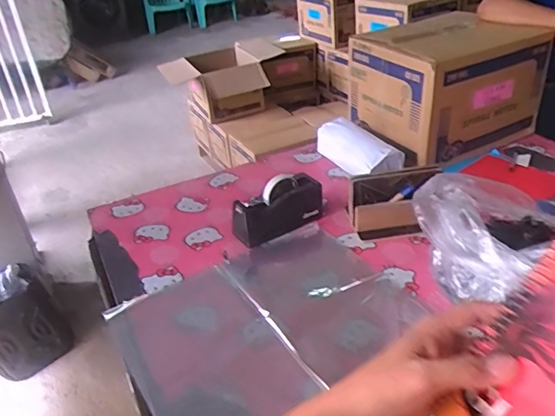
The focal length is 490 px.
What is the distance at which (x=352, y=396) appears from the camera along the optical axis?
353mm

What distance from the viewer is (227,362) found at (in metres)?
0.795

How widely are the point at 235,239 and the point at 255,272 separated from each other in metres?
0.092

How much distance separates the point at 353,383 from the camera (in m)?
0.359

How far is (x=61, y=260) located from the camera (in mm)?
2572

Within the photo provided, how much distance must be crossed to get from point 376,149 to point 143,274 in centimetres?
62.4

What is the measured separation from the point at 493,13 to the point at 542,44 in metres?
0.175

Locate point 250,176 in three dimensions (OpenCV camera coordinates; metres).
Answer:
(-0.074, -0.088, 1.356)

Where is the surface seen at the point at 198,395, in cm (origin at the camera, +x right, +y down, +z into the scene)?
(-12.5, 29.7, 77.2)

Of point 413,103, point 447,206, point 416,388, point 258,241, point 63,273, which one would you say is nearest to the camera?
point 416,388

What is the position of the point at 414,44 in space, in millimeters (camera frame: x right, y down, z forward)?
(377, -449, 1341)

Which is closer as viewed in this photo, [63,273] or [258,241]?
[258,241]

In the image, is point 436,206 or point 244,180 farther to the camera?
point 244,180

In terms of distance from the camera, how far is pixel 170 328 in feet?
2.924

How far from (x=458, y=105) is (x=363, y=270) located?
0.537 metres

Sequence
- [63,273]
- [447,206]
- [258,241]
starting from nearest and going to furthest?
1. [447,206]
2. [258,241]
3. [63,273]

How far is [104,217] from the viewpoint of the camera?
124.7 cm

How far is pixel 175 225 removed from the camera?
1202 mm

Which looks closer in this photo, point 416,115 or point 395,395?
point 395,395

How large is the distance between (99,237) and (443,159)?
2.973ft

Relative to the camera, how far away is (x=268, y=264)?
3.549ft

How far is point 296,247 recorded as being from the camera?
1105mm

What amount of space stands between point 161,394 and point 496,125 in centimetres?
111.4
